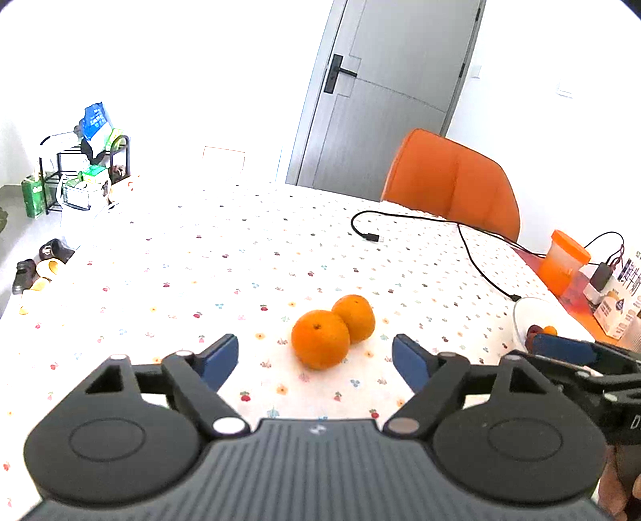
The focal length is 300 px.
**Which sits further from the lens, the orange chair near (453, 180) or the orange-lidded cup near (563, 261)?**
the orange chair

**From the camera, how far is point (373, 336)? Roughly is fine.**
25 centimeters

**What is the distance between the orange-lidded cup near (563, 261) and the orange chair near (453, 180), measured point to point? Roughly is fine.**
42 centimeters

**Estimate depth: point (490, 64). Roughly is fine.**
115 centimeters

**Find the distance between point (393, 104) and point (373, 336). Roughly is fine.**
164 centimeters

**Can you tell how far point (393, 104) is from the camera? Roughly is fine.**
149 centimeters

